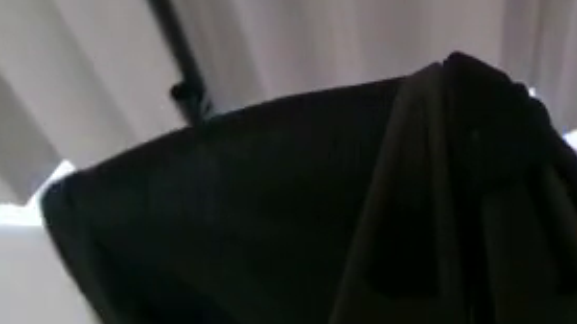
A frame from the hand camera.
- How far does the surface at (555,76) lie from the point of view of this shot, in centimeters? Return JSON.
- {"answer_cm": 127.0}
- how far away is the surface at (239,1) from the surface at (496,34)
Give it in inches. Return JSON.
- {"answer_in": 19.5}
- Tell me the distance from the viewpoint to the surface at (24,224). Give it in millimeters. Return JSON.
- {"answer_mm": 1498}
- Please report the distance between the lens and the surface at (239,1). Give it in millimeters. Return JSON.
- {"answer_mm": 1221}
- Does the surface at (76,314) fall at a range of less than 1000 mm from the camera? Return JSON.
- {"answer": false}
